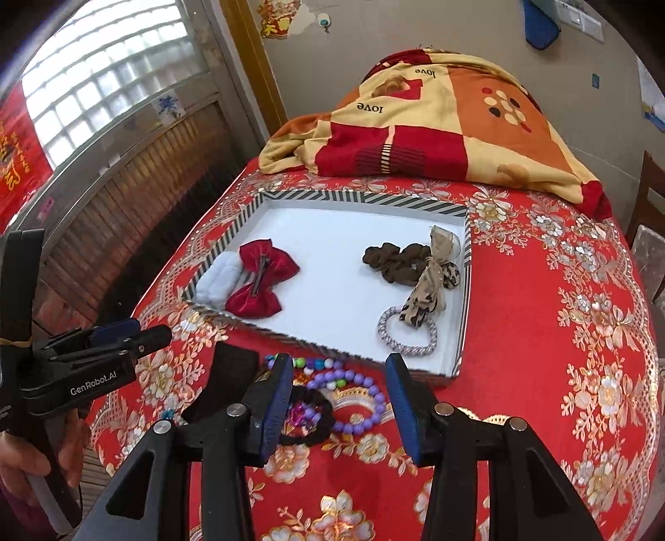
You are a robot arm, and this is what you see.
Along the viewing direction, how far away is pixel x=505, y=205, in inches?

Roughly 12.9 inches

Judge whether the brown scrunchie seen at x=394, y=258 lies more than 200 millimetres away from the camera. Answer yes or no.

Yes

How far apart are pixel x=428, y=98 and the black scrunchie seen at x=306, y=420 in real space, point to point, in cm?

Roughly 59.0 centimetres

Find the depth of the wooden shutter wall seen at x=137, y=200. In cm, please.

Roughly 40.9 centimetres

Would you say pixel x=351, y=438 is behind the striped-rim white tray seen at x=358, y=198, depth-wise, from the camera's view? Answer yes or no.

No

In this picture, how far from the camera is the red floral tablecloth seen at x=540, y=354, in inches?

Roughly 7.9 inches

